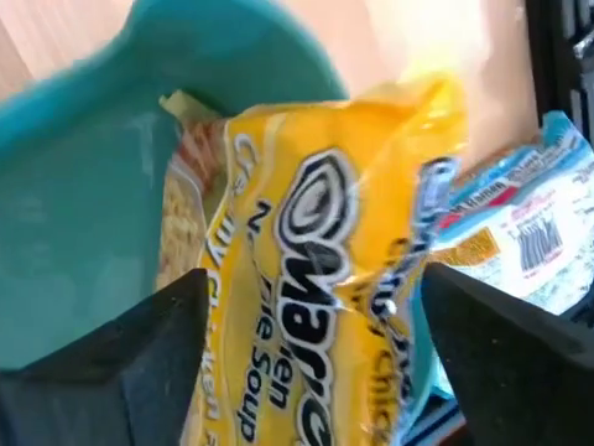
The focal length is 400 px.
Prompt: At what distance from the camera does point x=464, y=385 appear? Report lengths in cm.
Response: Approx. 9 centimeters

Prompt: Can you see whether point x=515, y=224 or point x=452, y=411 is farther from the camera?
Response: Point x=452, y=411

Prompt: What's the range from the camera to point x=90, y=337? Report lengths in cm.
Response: Approx. 7 centimeters

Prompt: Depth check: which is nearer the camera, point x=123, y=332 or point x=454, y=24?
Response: Point x=123, y=332

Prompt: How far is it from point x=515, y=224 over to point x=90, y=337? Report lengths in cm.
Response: Approx. 19 centimeters

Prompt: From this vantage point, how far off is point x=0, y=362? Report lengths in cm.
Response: Approx. 14 centimeters

